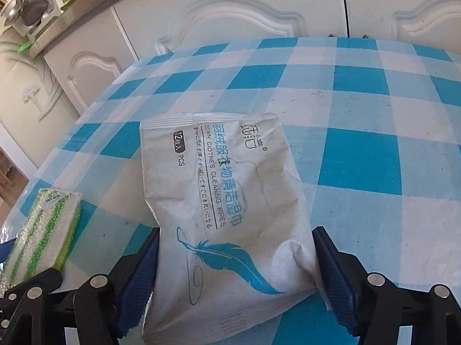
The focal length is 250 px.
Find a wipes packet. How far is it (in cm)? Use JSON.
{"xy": [224, 193], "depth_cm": 12.5}
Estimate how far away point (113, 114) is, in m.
0.304
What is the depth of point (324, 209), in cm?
13.8
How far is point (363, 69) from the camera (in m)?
0.228
